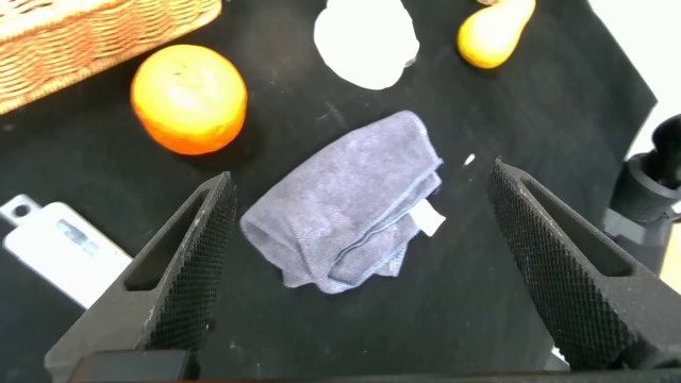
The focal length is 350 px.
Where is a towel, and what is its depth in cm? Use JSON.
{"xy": [346, 213], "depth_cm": 27.7}
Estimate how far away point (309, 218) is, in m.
0.246
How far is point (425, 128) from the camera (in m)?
0.367
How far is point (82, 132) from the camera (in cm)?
23.5
